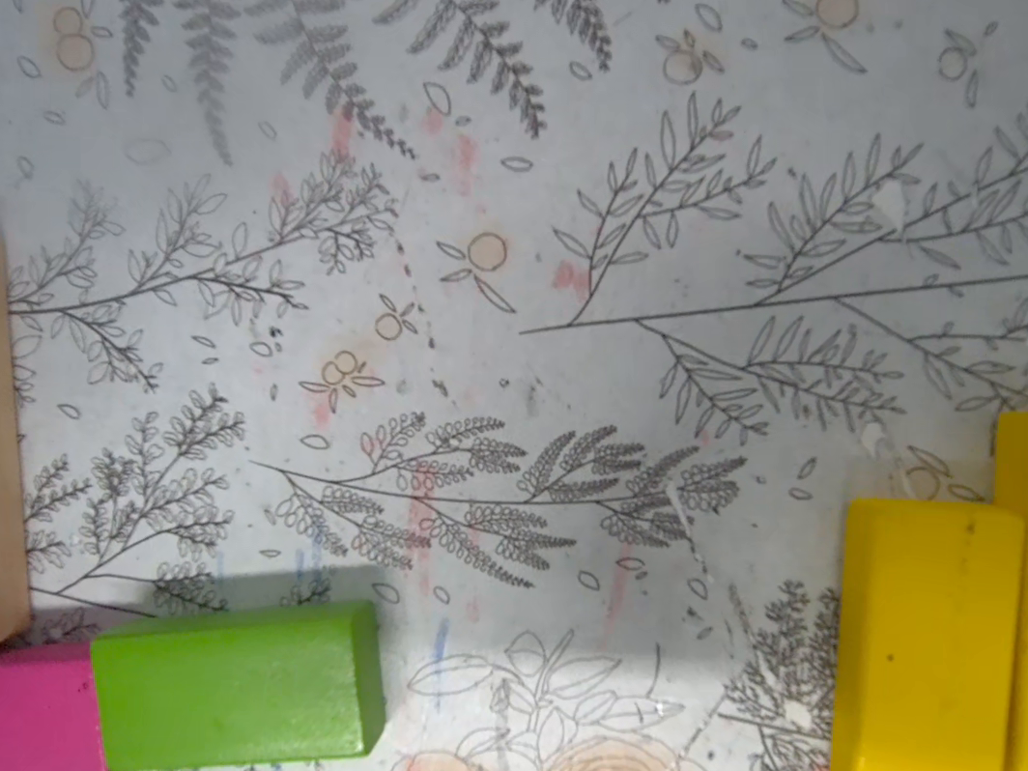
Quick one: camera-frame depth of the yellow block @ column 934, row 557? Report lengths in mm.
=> Close to 130mm.
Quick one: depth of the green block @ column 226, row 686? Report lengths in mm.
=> Close to 144mm.
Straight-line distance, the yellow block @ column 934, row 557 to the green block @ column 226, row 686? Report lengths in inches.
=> It's about 6.0in.
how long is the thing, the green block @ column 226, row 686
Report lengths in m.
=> I'd say 0.063m.
